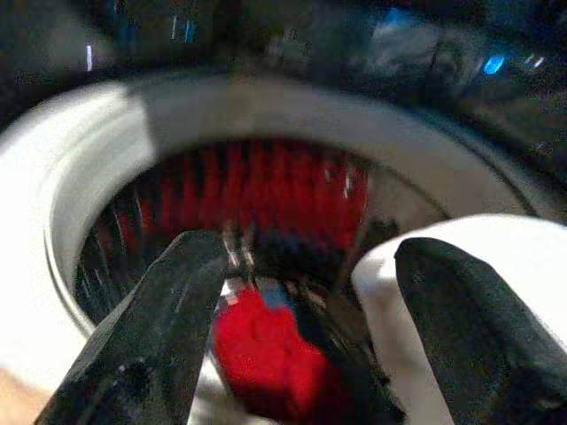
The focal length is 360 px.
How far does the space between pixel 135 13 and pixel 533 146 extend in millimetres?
425

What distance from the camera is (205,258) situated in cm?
8.4

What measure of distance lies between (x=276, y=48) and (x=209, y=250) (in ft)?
1.183

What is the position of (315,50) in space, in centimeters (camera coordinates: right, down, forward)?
(3.4, -18.4, 39.0)

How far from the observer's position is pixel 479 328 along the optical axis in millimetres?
65

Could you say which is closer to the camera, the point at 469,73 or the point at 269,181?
the point at 469,73

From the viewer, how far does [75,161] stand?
1.079ft

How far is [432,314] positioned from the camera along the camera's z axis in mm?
84

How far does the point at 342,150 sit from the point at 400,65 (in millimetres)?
150

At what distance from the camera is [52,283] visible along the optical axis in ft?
0.641

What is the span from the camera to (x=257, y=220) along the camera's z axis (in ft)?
2.165

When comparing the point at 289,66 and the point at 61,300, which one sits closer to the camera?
the point at 61,300

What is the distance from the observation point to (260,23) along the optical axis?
37.3cm

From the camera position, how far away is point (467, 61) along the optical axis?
0.363m

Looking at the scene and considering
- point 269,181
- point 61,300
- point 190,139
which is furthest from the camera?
point 269,181

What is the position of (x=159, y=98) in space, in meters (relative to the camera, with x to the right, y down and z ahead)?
(-0.140, -0.135, 0.402)

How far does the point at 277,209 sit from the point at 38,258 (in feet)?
1.484

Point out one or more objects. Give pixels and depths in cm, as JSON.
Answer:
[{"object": "drum", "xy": [107, 213], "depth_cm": 41.6}]
